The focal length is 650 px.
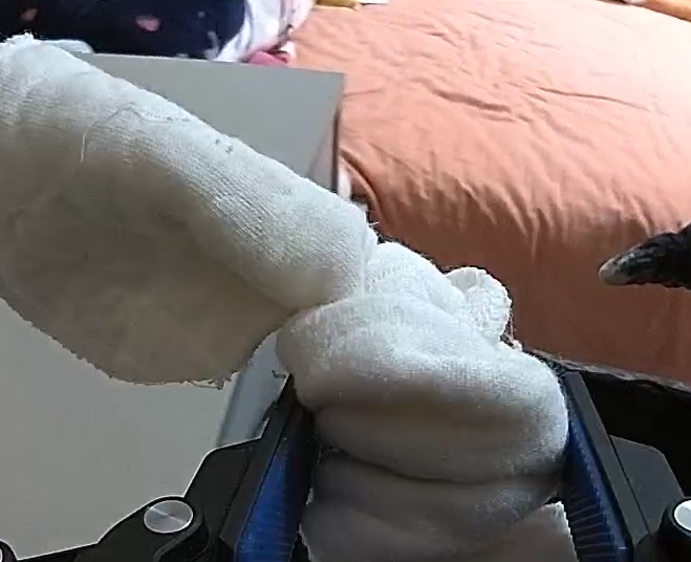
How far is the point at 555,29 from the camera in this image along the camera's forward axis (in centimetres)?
126.9

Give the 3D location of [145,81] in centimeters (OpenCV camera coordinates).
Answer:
(-15.5, -14.7, 45.8)

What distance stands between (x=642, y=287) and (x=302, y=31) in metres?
0.78

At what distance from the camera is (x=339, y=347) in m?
0.10

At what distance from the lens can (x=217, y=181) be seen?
0.11 metres

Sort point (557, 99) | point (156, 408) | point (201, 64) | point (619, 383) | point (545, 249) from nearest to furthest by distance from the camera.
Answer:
point (156, 408), point (619, 383), point (201, 64), point (545, 249), point (557, 99)

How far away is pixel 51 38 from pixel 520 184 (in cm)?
64.5

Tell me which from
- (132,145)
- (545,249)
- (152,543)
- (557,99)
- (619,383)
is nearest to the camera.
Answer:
(152,543)

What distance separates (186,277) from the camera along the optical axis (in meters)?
0.11

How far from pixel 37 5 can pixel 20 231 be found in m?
0.61

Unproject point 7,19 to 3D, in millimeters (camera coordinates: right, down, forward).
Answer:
(-379, -274, 599)

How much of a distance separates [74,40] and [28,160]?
561 millimetres

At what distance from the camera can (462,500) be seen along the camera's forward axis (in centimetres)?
9.6

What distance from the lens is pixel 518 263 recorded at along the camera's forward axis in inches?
35.65

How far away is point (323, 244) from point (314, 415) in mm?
29

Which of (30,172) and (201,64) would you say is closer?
(30,172)

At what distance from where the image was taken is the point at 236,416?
282 mm

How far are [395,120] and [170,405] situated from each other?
30.43 inches

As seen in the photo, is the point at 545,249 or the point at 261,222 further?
the point at 545,249

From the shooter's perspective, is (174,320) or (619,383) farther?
(619,383)

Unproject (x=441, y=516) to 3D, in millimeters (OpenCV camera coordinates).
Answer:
(14, 37, 96)

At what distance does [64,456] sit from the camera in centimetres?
24.5

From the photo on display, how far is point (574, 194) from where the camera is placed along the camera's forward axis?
886 millimetres
